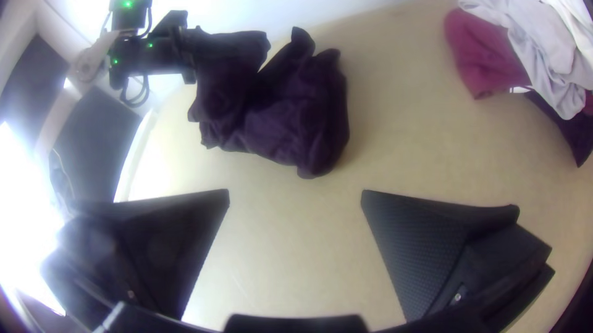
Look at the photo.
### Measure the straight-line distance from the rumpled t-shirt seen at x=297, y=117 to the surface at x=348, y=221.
136 millimetres

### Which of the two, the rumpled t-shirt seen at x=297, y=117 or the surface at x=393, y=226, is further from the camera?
The rumpled t-shirt seen at x=297, y=117

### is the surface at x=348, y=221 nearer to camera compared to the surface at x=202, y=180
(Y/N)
Y

